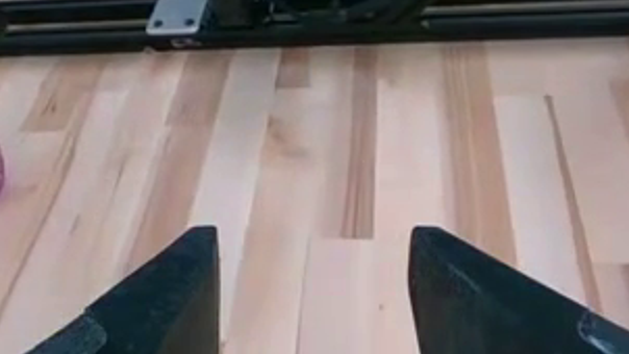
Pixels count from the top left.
Pixel (242, 167) closer than pixel (457, 346)? Yes or no? No.
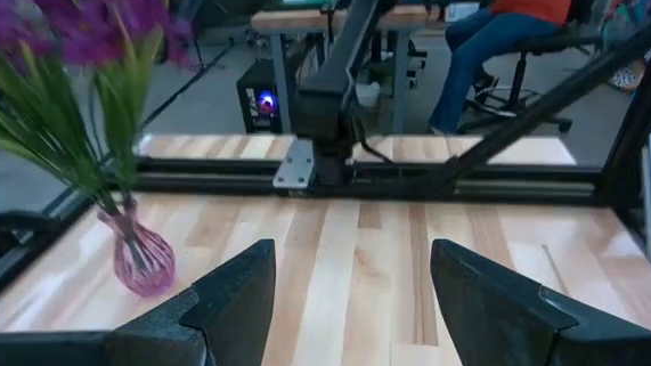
Pixel (538, 294) closer than pixel (239, 216)? Yes or no? Yes.
